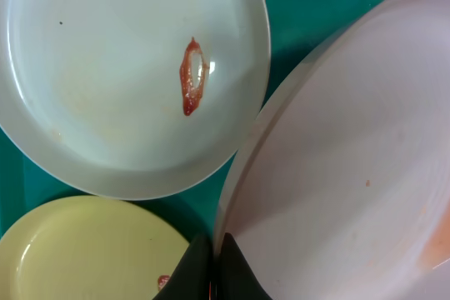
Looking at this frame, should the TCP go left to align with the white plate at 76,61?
Yes.
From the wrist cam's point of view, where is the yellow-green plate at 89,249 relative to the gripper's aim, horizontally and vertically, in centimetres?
Left 10.1 centimeters, down 9.7 centimeters.
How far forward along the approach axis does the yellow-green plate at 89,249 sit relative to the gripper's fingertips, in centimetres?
9.1 centimeters.
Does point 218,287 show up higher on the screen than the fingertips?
No.
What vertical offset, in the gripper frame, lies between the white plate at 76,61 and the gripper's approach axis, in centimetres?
Up 4.6 centimeters.
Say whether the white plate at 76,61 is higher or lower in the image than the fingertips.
Higher.
